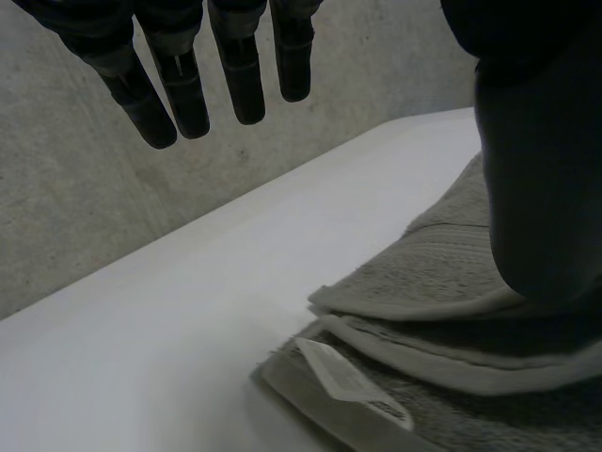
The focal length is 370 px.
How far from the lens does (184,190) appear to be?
0.673 m

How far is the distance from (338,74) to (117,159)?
522 mm

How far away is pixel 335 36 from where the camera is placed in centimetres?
83.5

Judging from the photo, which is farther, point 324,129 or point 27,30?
point 324,129

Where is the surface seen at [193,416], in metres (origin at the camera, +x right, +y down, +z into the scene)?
(-0.066, 0.114, 0.223)

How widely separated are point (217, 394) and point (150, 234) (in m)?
0.472

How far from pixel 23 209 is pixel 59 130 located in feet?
0.419

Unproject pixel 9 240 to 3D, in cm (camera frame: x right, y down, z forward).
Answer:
(-42.2, 1.6, 52.8)

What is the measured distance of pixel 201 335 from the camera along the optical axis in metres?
0.303

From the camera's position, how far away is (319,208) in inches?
19.61

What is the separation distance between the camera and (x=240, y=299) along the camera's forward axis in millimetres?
336

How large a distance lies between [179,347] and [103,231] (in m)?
0.385

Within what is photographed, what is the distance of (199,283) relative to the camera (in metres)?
0.401

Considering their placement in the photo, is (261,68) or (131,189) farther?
(261,68)

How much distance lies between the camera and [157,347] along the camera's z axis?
12.29 inches

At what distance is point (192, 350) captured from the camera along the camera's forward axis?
0.944 feet

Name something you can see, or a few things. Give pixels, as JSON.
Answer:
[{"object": "white label", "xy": [344, 381]}]

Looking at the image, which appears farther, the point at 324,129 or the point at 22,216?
the point at 324,129
